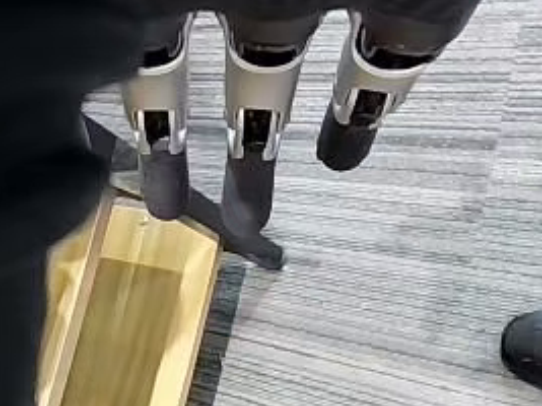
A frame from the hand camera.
Is point x=476, y=189 nearer the camera than point x=181, y=7, or is it the reverse? Answer in a sentence.
=> For point x=476, y=189 versus point x=181, y=7, closer to the camera is point x=181, y=7.
Is it more than 30 centimeters from the camera to point x=283, y=394? Reply YES or NO.
=> YES
How much distance separates the camera from point x=423, y=193? Answer in a sentence.
=> The range from the camera to point x=423, y=193 is 61.1 centimeters.
